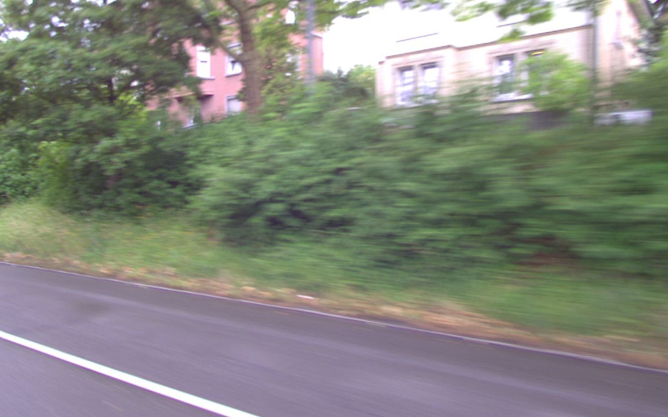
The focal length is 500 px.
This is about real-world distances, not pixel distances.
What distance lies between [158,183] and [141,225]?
1122 mm

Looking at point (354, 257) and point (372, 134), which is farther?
point (372, 134)

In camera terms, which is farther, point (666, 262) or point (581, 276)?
point (581, 276)

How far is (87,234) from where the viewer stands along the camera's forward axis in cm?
1214

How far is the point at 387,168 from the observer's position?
285 inches

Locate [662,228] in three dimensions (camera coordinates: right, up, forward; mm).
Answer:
(3431, -200, 5712)

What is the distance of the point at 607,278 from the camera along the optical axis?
614cm

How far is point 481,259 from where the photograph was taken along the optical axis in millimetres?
6733

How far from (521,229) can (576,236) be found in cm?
66

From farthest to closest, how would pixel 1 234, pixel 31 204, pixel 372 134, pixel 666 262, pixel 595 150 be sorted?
1. pixel 31 204
2. pixel 1 234
3. pixel 372 134
4. pixel 595 150
5. pixel 666 262

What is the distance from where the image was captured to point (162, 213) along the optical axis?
12253 mm

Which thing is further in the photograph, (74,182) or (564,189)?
(74,182)

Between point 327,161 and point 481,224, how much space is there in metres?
2.83

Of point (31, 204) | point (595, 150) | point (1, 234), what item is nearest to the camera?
point (595, 150)

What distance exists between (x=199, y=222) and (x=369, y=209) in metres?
4.99

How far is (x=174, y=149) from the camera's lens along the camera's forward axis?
11834 millimetres

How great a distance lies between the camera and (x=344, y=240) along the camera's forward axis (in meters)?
7.67

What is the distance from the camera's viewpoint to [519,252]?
6.58 m

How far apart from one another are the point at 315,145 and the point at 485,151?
2.66 metres

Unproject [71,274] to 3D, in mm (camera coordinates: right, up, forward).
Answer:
(-5785, -1433, 10663)

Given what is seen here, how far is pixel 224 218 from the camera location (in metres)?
9.39

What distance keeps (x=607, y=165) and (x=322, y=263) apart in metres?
4.01

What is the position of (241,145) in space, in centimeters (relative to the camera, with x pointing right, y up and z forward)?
(-190, 125, 1011)
